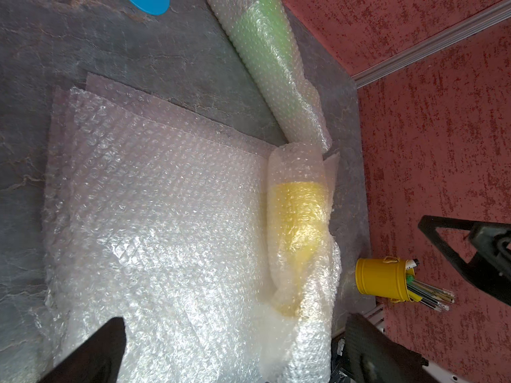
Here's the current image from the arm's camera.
- If I want the fingers aimed exactly at the bubble wrap sleeve at (254, 22), how do I shift them without going forward? Answer in mm. Just the number. Count right and down as positive.
= [+28, -156]
